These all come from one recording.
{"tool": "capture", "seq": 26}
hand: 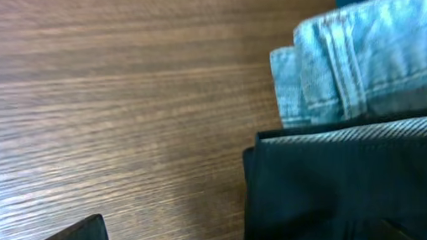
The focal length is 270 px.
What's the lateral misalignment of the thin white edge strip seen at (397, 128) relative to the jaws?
Right: 69 millimeters
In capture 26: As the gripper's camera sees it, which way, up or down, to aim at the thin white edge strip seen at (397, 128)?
Up
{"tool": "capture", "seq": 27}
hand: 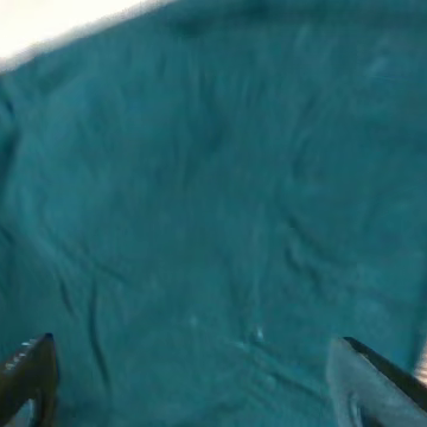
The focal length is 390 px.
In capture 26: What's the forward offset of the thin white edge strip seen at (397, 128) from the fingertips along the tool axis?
39 millimeters
